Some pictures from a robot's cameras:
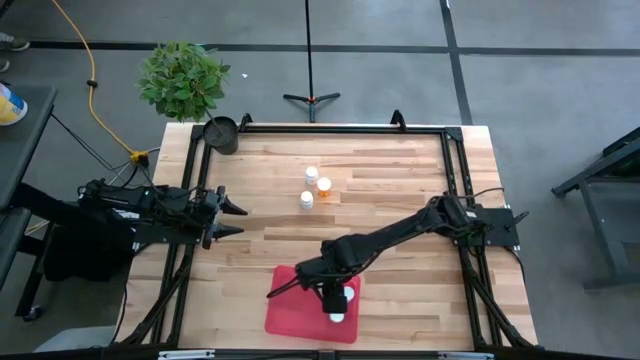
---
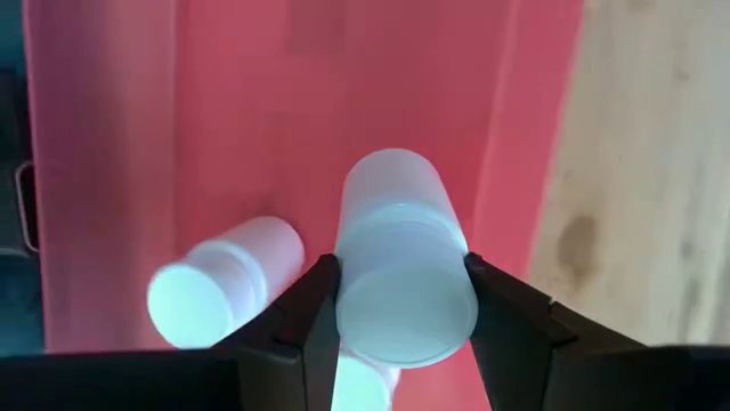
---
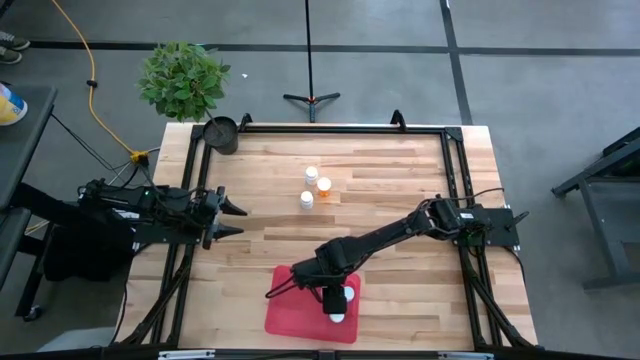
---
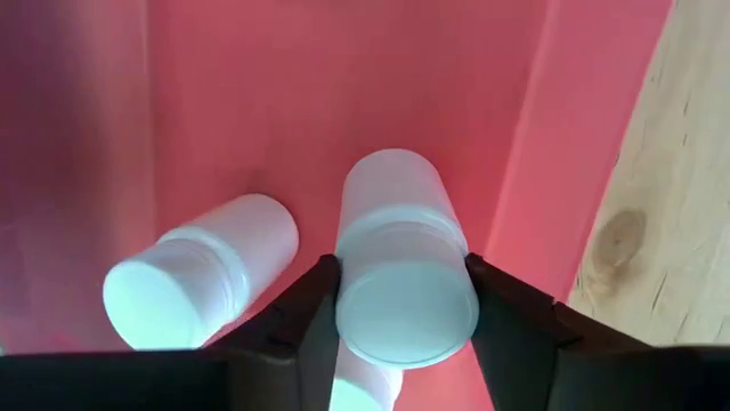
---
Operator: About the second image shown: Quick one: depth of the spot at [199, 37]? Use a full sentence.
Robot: The camera's distance to the spot at [199, 37] comes out to 0.188m.
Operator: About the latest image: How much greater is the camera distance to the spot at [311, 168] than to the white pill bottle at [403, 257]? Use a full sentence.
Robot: Along the optical axis, the spot at [311, 168] is offset behind the white pill bottle at [403, 257] by 0.080m.
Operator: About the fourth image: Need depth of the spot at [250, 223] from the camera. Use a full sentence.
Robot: The camera's distance to the spot at [250, 223] comes out to 0.148m.
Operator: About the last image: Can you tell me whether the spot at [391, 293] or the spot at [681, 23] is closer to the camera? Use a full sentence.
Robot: Of the spot at [681, 23] and the spot at [391, 293], the one nearer the lens is the spot at [391, 293].
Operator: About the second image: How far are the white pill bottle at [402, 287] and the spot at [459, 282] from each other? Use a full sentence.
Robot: In the real scene, the white pill bottle at [402, 287] and the spot at [459, 282] are separated by 0.013m, point to point.
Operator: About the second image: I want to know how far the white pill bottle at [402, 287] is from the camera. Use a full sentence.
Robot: The scene depth at the white pill bottle at [402, 287] is 0.086m.
